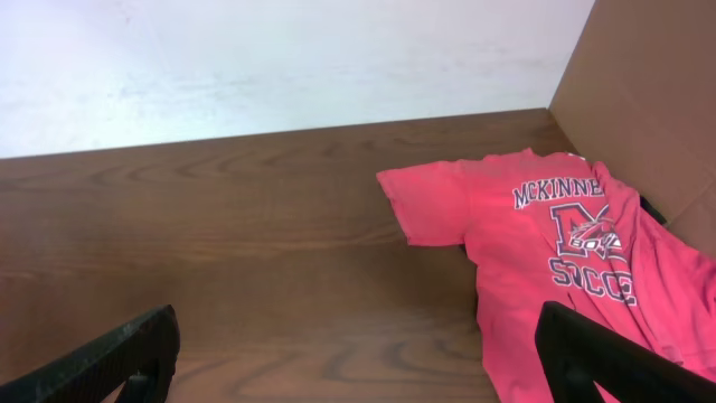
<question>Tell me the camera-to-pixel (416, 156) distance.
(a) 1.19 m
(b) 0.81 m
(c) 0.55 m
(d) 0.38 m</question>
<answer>(b) 0.81 m</answer>
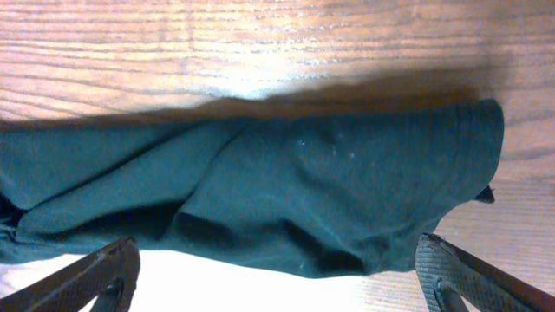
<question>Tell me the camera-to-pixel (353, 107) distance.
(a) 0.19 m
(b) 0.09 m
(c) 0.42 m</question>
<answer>(a) 0.19 m</answer>
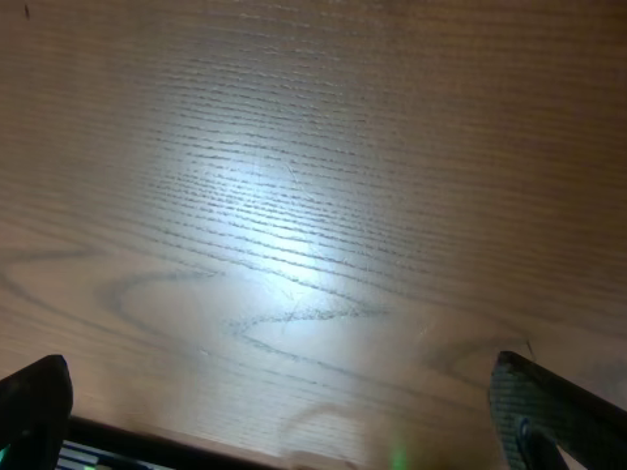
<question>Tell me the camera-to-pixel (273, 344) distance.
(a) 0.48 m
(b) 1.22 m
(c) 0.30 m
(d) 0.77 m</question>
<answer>(c) 0.30 m</answer>
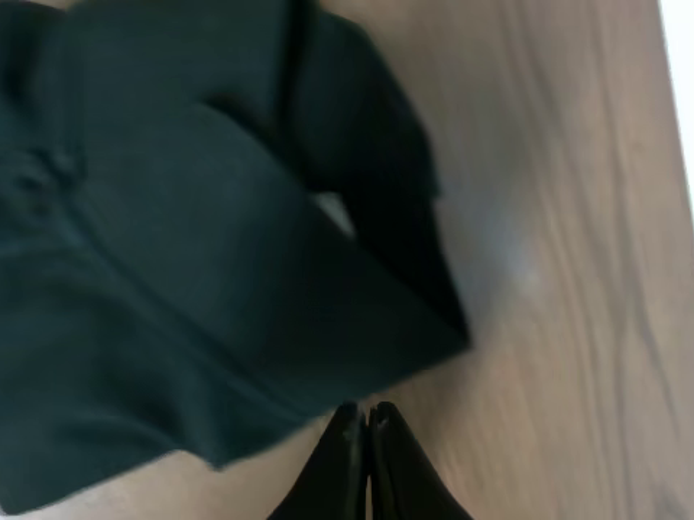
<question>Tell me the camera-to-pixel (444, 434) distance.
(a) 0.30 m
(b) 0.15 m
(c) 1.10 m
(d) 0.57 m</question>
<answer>(a) 0.30 m</answer>
